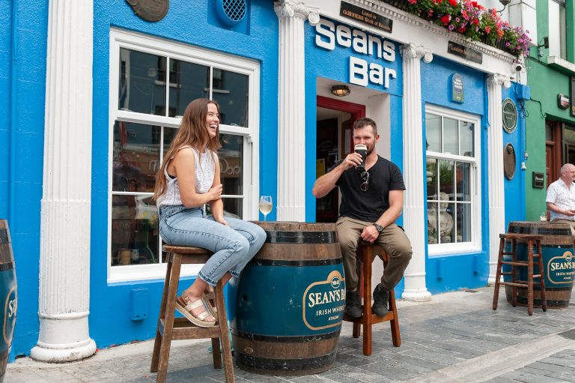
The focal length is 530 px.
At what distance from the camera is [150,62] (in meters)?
4.45

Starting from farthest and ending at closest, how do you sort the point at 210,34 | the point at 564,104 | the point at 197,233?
the point at 564,104
the point at 210,34
the point at 197,233

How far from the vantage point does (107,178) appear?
4.10 metres

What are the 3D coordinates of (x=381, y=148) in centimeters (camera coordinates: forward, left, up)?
(665, -119, 55)

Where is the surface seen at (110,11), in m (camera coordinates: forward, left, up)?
(4.11, 1.38, 1.40)

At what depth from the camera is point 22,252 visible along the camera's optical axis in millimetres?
3664

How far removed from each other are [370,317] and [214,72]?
2591 mm

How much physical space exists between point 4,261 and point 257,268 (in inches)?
56.7

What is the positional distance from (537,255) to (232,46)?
390 centimetres

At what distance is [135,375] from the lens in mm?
3350

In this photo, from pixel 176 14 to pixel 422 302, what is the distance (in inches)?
168

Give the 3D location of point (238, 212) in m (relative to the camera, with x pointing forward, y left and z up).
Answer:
(5.05, 0.47, -0.20)

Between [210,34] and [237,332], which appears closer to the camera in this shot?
[237,332]

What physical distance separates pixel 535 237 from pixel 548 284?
630 mm

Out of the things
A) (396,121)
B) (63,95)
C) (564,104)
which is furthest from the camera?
(564,104)

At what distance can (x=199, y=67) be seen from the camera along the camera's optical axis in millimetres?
4770

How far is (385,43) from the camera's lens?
6387mm

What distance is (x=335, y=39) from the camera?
5820 mm

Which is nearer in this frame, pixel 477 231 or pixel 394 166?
pixel 394 166

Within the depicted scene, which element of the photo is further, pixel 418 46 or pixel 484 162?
pixel 484 162

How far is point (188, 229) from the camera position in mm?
3066

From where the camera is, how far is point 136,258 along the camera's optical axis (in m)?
4.39

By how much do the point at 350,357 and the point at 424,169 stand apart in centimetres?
362
